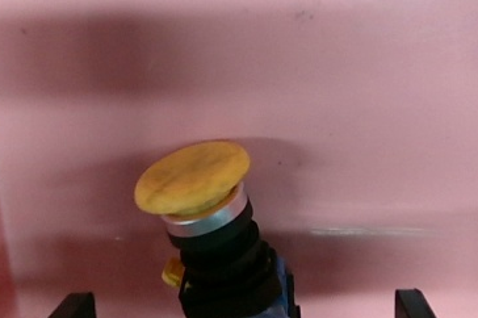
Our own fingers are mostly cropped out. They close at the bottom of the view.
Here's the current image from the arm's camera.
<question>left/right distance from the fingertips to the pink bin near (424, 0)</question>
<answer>right: 2.4in</answer>
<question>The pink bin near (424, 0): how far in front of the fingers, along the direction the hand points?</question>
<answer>0.8in</answer>
